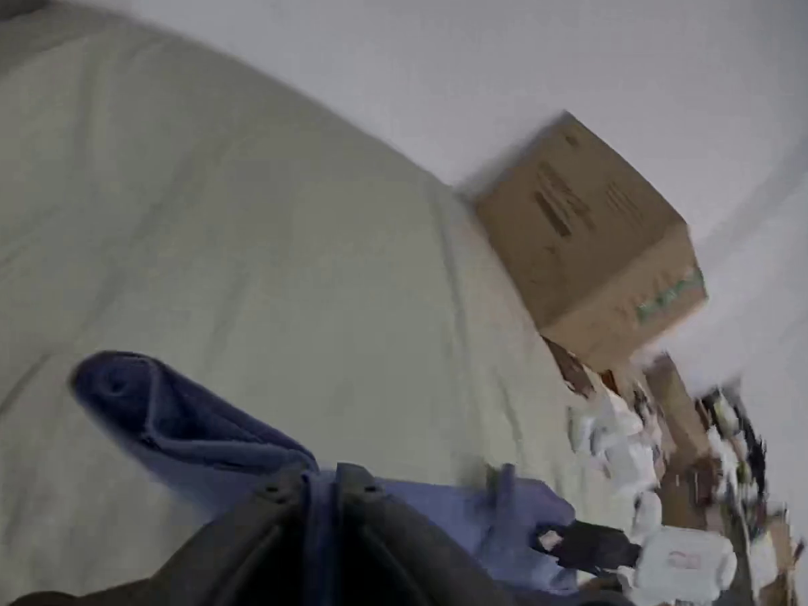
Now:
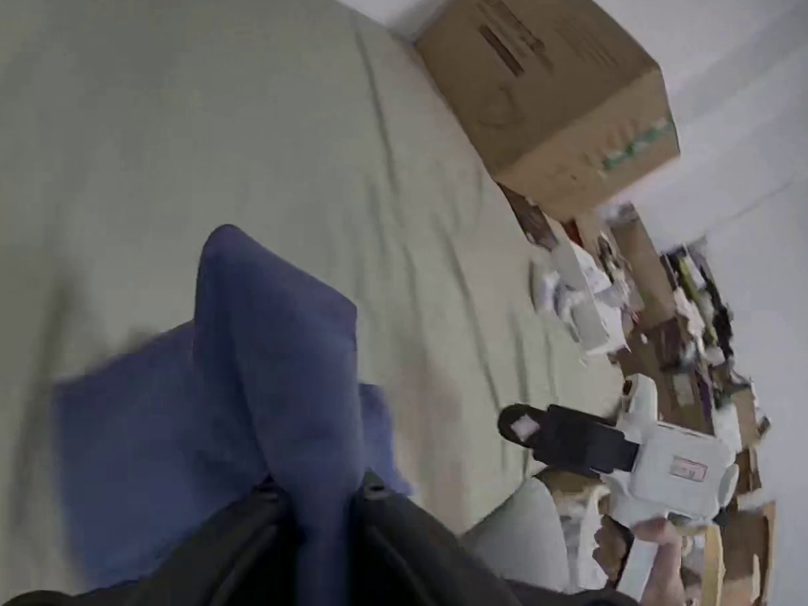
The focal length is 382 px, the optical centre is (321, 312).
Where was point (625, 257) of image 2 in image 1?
[659, 403]
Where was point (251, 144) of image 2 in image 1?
[359, 290]
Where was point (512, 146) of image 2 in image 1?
[557, 302]
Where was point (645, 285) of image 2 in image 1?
[678, 427]
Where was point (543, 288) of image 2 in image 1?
[581, 431]
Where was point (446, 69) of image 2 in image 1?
[503, 231]
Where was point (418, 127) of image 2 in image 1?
[478, 284]
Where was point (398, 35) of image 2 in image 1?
[463, 198]
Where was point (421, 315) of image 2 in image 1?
[479, 442]
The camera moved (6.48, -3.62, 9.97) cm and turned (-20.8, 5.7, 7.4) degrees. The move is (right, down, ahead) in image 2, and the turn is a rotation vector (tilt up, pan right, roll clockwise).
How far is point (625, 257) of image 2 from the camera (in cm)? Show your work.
Match in image 1: (659, 403)
Lens distortion: too large to triangulate
Estimated depth ≈ 135.8 cm
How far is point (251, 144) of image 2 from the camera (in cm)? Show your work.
Match in image 1: (359, 290)
Lens distortion: too large to triangulate
Estimated depth ≈ 40.6 cm
